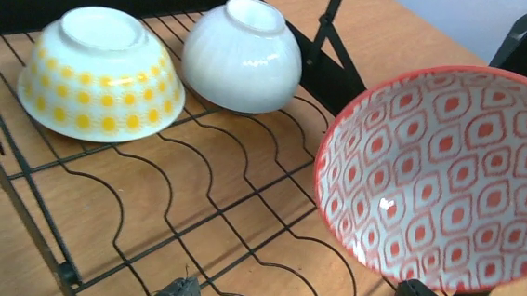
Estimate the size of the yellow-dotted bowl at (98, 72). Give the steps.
Physical span ≈ 10.0 cm
Opposite edges: (78, 138), (136, 19)
Apparent span = sqrt((136 - 78)^2 + (138 - 19)^2) = 132 px
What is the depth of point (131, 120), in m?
0.266
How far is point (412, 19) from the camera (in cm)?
70.6
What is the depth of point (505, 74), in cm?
14.3
